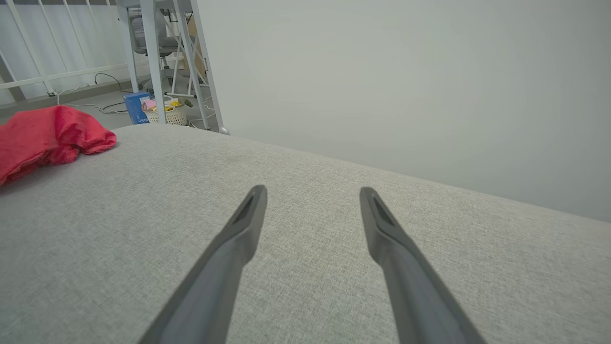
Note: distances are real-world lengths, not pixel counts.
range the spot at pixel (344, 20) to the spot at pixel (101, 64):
3139 millimeters.
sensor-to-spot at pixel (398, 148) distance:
498 millimeters.
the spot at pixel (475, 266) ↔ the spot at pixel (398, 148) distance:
355 millimeters.
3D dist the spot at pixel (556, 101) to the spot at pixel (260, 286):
481 millimeters.
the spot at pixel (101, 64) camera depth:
2419 millimeters.
